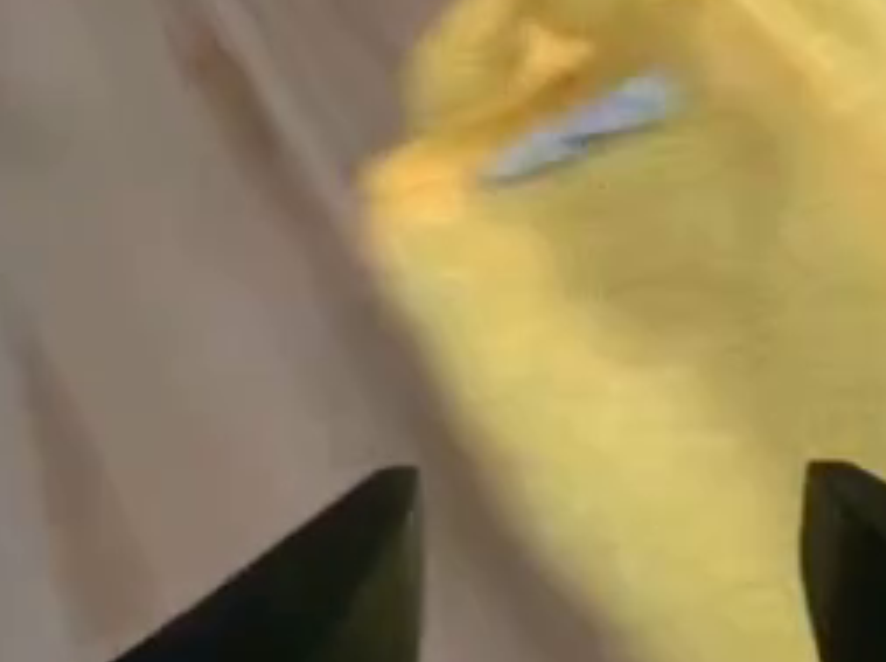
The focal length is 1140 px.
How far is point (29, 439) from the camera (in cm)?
30.5
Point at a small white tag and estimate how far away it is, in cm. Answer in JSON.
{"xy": [632, 106], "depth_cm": 19.8}
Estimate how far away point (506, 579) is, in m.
0.212
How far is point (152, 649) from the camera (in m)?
0.069
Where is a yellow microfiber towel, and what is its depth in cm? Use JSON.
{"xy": [758, 257], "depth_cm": 18.4}
